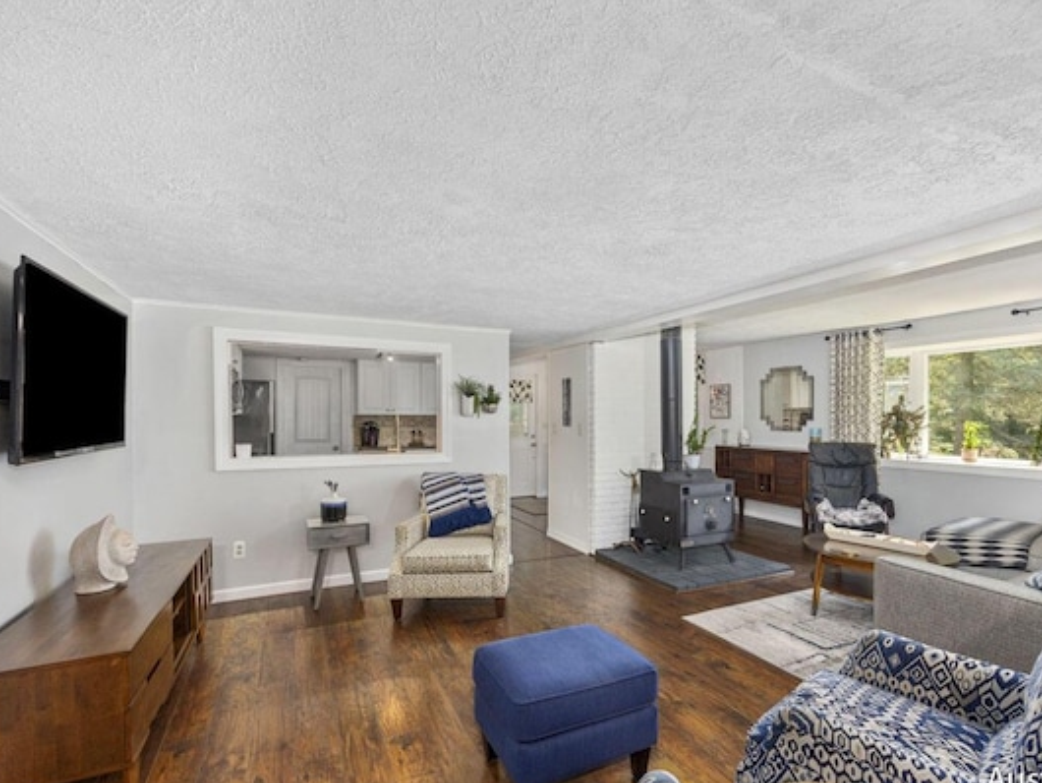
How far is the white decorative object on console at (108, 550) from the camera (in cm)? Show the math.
Edges: (104, 517), (104, 592)
Actual span ≈ 32.4 cm
Span in pixels = 592 − 517 = 75 px
Focal length ≈ 550 px
Depth = focal length × actual span / span in pixels = 550 × 32.4 / 75 = 237.6 cm
